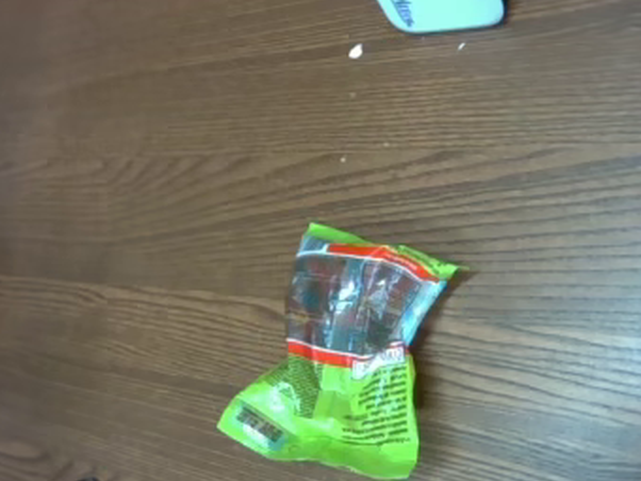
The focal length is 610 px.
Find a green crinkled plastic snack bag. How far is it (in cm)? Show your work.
Position in the image: (323, 412)
Opposite edges: (313, 459), (369, 242)
Size in pixels = √((369 − 313)² + (459 − 242)²) = 224 px
Real size ≈ 15.0 cm
Distance from the camera = focal length × real size ÷ size in pixels = 610 × 15.0 ÷ 224 = 40.8 cm
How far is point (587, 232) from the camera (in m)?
0.39
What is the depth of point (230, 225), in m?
0.52
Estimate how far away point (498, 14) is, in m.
0.43
